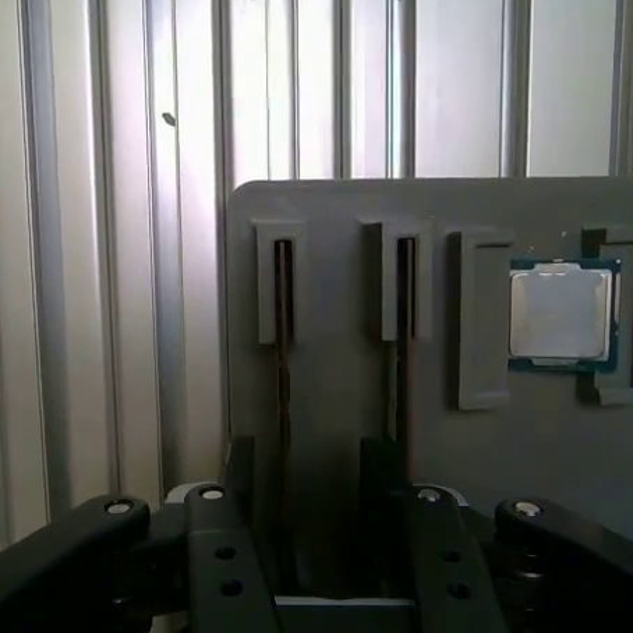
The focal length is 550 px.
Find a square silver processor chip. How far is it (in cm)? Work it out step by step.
Location: (561, 299)
Edge pixels: (511, 313), (612, 313)
Span in the image = 612 - 511 = 101 px
Real span ~ 3.1 cm
Distance from the camera = focal length * real span / span in the image = 550 * 3.1 / 101 = 16.9 cm
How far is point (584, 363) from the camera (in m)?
0.179
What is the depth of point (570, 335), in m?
0.177
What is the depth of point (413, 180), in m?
0.178
